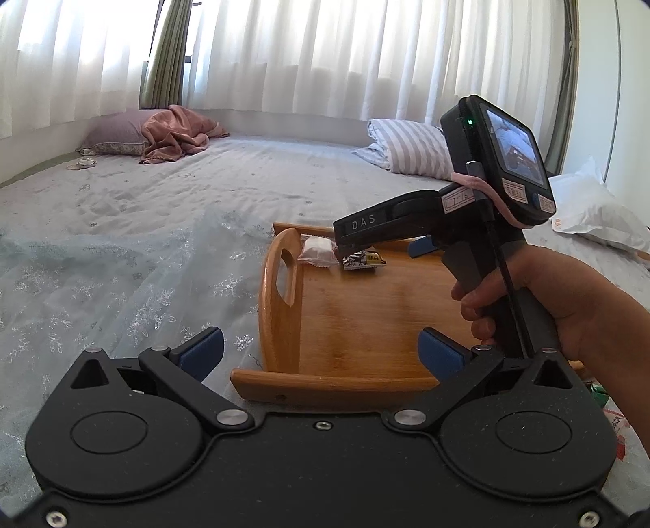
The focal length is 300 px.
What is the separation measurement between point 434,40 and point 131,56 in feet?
4.88

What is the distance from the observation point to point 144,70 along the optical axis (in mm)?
1066

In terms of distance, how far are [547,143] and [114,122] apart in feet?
7.58

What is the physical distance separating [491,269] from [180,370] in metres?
0.18

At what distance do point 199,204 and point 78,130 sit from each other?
871mm

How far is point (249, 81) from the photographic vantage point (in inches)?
53.61

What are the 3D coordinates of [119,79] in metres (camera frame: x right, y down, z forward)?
(-0.839, -0.727, 0.877)

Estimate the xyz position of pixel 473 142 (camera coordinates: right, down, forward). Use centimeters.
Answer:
(9.1, -7.0, 16.1)

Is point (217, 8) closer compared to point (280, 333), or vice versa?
point (280, 333)

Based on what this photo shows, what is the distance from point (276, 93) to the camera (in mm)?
1392

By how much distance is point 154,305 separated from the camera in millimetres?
219

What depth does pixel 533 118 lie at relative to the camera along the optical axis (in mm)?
1402

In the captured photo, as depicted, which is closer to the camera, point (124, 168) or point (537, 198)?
point (537, 198)

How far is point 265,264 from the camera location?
0.879ft

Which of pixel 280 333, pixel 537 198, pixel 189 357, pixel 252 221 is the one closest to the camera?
pixel 189 357

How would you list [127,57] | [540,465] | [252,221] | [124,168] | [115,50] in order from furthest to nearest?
[127,57] > [115,50] > [124,168] > [252,221] > [540,465]

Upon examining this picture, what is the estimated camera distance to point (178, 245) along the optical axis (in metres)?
0.32

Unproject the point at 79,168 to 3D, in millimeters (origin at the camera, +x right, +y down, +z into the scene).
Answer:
(-729, -261, 657)

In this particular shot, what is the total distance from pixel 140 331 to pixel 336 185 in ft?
1.99

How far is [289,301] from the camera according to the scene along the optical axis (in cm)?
26.4

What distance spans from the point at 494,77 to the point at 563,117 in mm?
552

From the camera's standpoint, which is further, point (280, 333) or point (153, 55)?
point (153, 55)

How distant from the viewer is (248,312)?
261 mm
